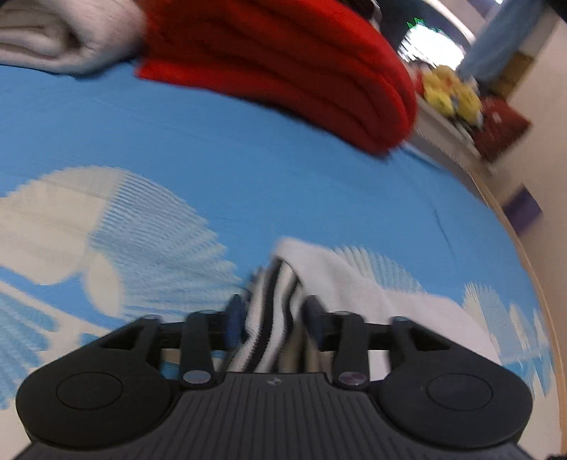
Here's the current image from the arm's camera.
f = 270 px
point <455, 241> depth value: 19 inches.
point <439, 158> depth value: 34 inches.
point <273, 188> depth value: 12 inches.
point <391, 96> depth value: 16 inches.
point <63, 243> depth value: 6 inches.
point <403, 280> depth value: 12 inches.
